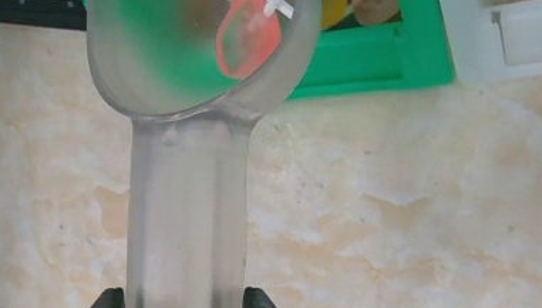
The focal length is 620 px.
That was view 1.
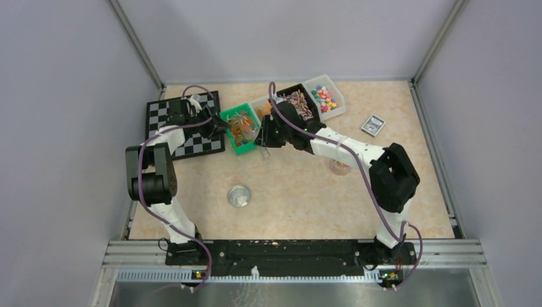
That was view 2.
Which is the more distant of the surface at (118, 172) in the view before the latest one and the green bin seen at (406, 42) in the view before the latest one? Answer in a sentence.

The surface at (118, 172) in the view before the latest one is more distant.

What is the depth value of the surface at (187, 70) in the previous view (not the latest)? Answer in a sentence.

That's 5.4 inches.

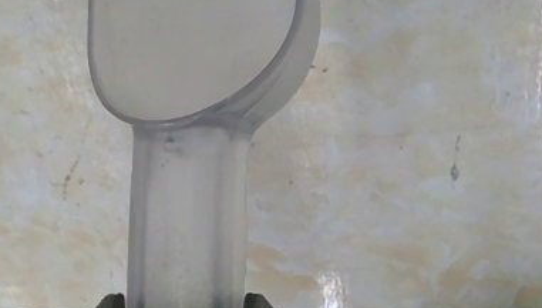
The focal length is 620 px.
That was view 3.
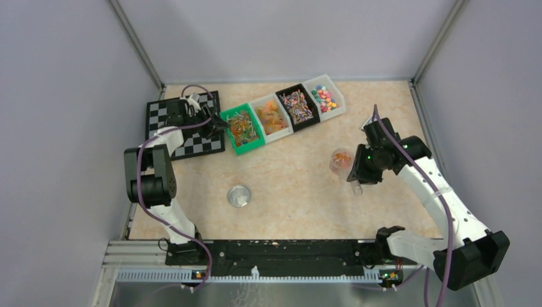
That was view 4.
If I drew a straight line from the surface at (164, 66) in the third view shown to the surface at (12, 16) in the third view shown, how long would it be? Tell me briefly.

Roughly 7.5 inches.

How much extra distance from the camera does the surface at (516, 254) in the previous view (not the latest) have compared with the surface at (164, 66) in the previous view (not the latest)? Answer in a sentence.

It's 6.7 inches farther away.

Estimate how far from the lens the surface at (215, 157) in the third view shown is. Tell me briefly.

Maybe 5.2 inches.

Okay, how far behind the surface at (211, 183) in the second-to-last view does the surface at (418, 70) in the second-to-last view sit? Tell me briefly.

Just about 5.5 inches.

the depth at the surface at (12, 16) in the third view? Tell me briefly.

Looks like 11.4 inches.

